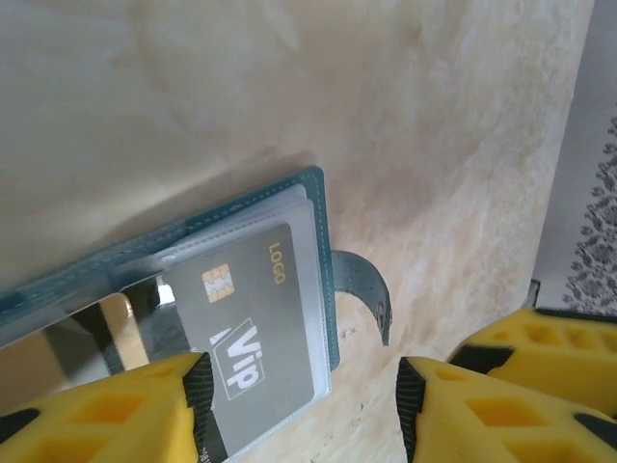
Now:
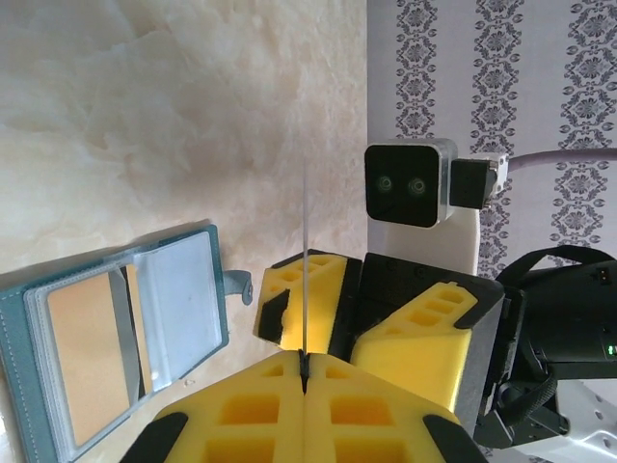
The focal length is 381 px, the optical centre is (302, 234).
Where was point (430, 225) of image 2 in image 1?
moved
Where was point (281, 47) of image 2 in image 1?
out of view
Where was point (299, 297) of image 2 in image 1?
moved
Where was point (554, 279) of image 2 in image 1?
moved
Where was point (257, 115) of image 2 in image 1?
out of view
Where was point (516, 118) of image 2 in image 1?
out of view
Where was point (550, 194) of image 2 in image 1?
out of view
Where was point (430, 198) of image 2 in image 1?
moved
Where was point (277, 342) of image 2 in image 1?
moved
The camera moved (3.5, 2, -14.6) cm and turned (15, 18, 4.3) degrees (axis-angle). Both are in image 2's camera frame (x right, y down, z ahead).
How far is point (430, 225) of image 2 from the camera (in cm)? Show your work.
Match in image 1: it moved, so can't triangulate
Estimated depth ≈ 18.8 cm
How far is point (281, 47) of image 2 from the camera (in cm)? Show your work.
Match in image 1: out of view, so can't triangulate
Estimated depth ≈ 38.9 cm
